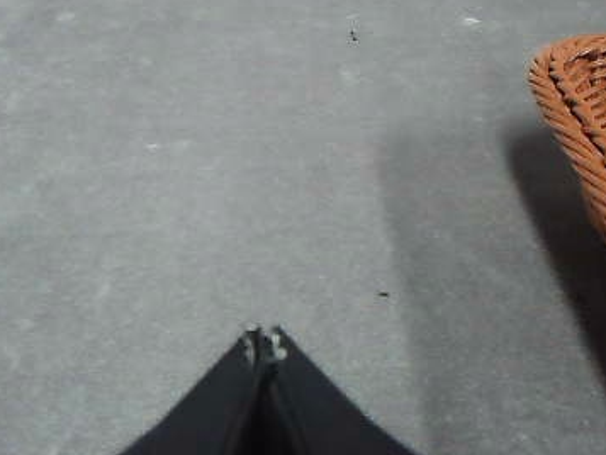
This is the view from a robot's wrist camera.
quick q: the point at [413, 90] under 1 m from the cam?
yes

Depth comparison between the point at [362, 146] and the point at [197, 440]: which is farther? Reply in plain English.
Checking the point at [362, 146] against the point at [197, 440], the farther from the camera turns out to be the point at [362, 146].

Determine whether the point at [219, 17] is positioned at a distance of less than 0.2 m from the camera.
no

Is the point at [5, 396] nearer the camera than the point at [384, 165], or is it the reverse? Reply in plain English.
In this photo, of the point at [5, 396] and the point at [384, 165], the one closer to the camera is the point at [5, 396].

What's the depth of the point at [218, 9] in this frame? Reply in plain English.
The distance from the camera to the point at [218, 9] is 0.552 m.

